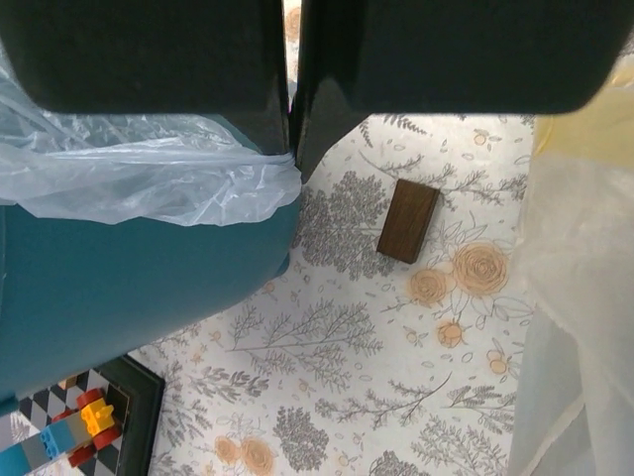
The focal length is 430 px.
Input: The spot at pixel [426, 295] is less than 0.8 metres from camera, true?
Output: Yep.
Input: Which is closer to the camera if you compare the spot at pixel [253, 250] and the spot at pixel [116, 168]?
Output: The spot at pixel [116, 168].
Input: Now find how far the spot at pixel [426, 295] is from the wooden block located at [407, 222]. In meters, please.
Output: 0.059 metres.
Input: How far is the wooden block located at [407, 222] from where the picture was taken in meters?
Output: 0.325 metres.
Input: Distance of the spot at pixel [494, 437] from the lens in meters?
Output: 0.323 metres.
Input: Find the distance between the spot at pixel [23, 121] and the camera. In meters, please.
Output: 0.123 metres.
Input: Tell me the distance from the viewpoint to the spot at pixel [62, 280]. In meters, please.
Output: 0.159 metres.
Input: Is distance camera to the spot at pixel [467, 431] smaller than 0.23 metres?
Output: Nope.
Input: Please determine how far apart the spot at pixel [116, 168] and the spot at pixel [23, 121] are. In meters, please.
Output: 0.033 metres.
